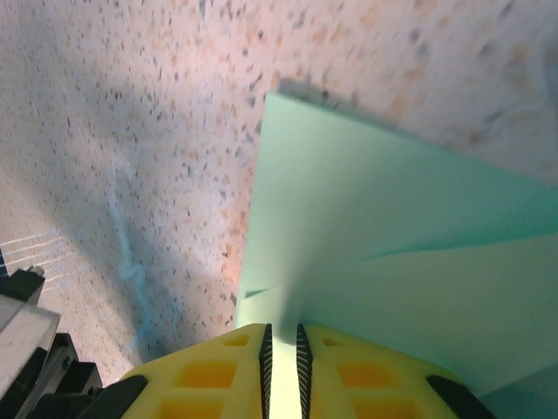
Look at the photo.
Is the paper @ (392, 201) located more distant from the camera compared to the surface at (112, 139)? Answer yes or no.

No

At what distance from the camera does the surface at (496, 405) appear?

Somewhere near 6.3 cm.

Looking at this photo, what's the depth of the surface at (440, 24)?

Its depth is about 5.4 cm.

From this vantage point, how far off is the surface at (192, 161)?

Roughly 11.0 cm.

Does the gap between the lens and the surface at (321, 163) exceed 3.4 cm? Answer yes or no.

Yes

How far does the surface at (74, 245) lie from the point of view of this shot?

I'd say 22.9 cm.

